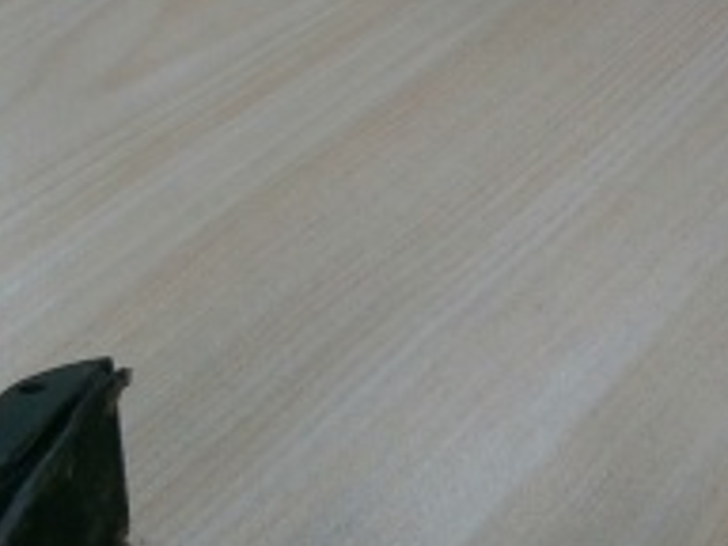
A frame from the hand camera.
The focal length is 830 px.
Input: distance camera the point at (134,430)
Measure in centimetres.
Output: 14.1 cm
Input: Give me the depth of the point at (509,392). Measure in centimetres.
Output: 14.1 cm
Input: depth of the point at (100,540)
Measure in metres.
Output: 0.089 m
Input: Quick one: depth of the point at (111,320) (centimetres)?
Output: 15.6 cm
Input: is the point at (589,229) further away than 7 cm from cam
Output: yes
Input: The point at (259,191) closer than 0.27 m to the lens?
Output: yes
